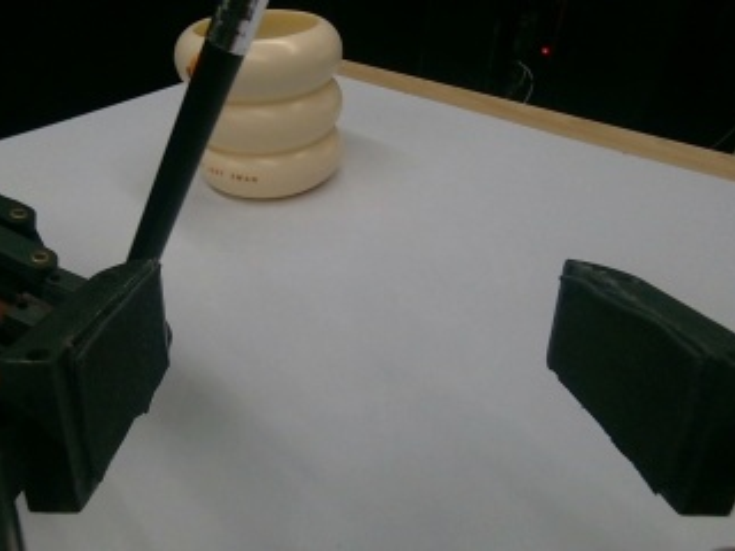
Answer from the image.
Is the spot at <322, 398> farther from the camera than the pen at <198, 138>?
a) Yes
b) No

a) Yes

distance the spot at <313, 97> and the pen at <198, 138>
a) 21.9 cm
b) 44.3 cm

a) 21.9 cm

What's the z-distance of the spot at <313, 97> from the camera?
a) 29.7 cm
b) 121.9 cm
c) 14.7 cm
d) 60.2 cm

a) 29.7 cm

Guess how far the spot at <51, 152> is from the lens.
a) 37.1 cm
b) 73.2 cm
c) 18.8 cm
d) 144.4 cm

a) 37.1 cm

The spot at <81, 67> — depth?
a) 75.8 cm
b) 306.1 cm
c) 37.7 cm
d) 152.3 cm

a) 75.8 cm

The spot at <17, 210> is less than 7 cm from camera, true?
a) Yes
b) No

b) No

